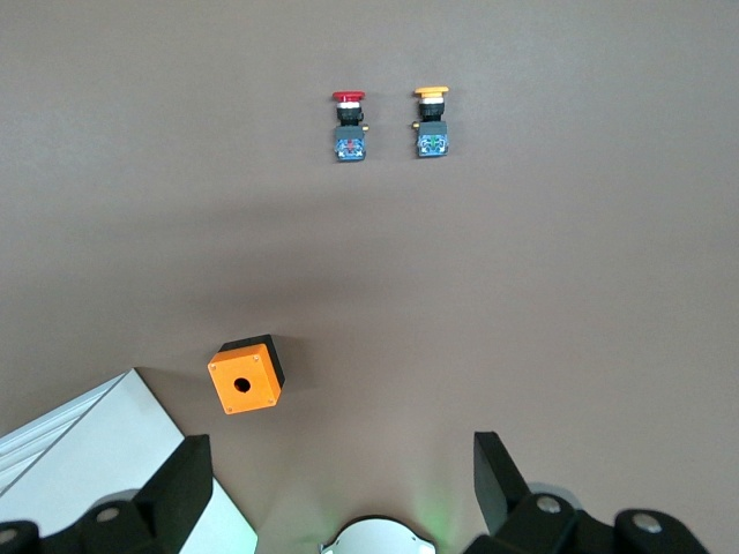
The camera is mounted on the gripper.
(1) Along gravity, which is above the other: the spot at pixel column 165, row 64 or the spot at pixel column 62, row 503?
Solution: the spot at pixel column 62, row 503
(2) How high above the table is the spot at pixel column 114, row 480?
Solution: ~15.2 cm
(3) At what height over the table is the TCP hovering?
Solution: ~43.5 cm
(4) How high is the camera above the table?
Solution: ~57.3 cm
